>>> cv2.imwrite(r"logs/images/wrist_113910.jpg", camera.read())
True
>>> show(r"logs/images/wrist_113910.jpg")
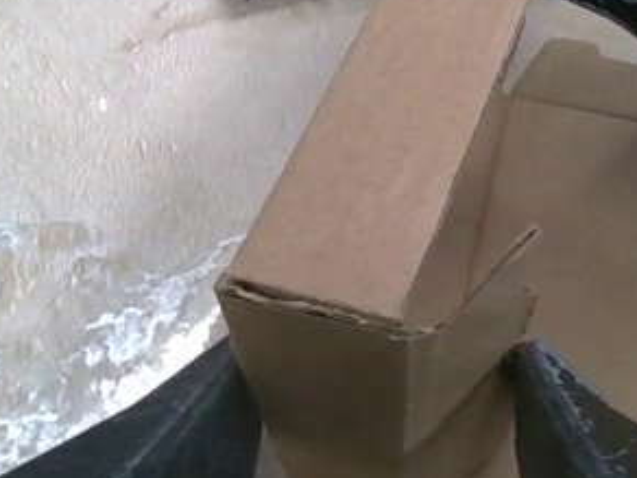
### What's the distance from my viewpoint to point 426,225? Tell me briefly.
Approximately 10.9 cm.

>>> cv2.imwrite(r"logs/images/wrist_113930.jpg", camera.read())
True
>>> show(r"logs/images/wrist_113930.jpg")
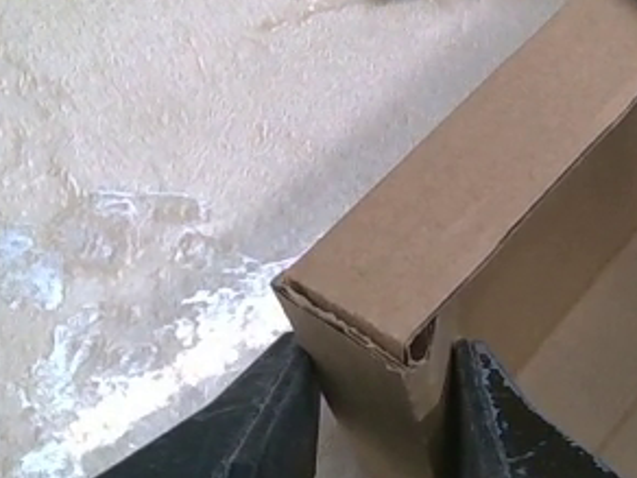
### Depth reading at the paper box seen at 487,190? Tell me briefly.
Looks like 12.2 cm.

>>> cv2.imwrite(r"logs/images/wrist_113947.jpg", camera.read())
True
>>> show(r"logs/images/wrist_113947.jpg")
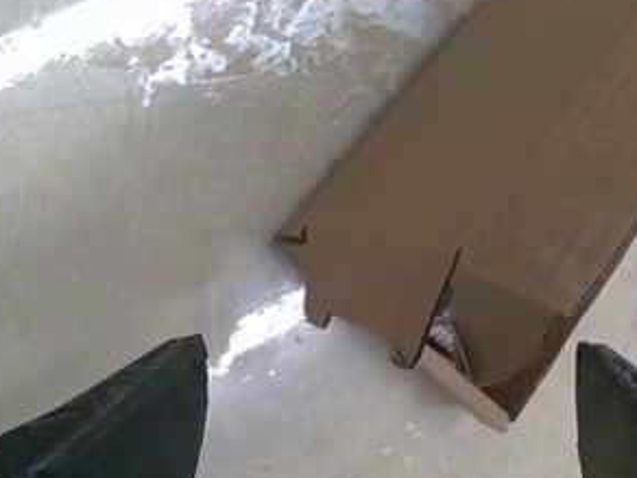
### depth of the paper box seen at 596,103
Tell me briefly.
Its depth is about 14.2 cm.

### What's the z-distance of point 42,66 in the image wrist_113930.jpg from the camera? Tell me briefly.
Roughly 20.2 cm.

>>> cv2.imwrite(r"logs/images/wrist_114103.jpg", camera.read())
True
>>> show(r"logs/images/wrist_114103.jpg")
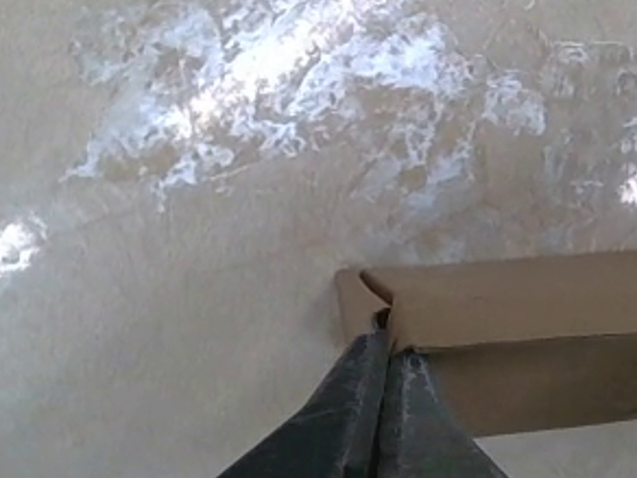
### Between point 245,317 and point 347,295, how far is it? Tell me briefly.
Best guess: 3.2 cm.

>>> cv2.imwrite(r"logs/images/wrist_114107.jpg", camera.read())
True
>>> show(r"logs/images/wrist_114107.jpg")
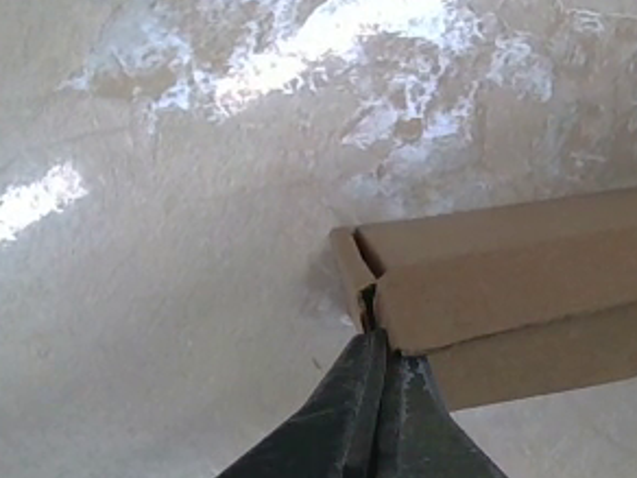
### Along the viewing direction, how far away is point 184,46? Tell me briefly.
Roughly 23.0 cm.

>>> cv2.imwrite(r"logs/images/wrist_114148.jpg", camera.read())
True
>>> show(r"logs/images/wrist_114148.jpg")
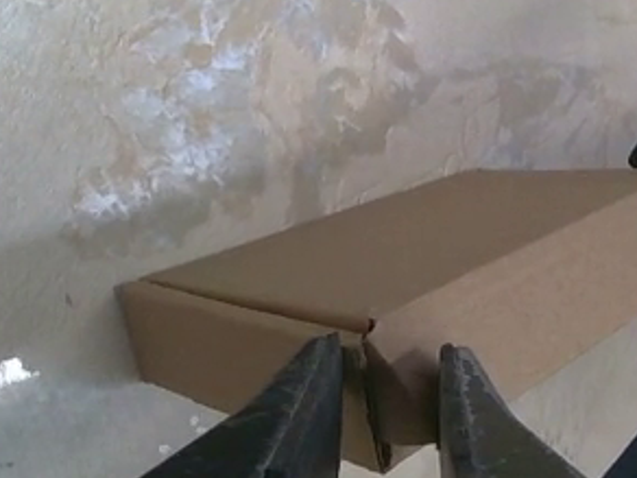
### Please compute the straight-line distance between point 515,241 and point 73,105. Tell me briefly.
About 10.5 cm apart.

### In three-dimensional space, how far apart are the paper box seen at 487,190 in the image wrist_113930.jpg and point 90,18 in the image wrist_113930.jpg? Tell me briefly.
Looks like 12.4 cm.

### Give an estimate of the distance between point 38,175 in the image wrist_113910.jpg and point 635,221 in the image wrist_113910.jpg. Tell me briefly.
14.9 cm or so.

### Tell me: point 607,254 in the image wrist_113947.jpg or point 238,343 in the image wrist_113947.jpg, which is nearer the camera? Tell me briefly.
Pretty sure it's point 607,254 in the image wrist_113947.jpg.

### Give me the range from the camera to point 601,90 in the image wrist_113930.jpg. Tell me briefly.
Its depth is about 13.0 cm.

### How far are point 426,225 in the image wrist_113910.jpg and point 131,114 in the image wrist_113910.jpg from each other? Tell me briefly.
My estimate is 11.3 cm.

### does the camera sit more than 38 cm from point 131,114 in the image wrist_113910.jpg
no

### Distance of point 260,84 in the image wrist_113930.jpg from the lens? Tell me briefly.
Somewhere near 20.8 cm.

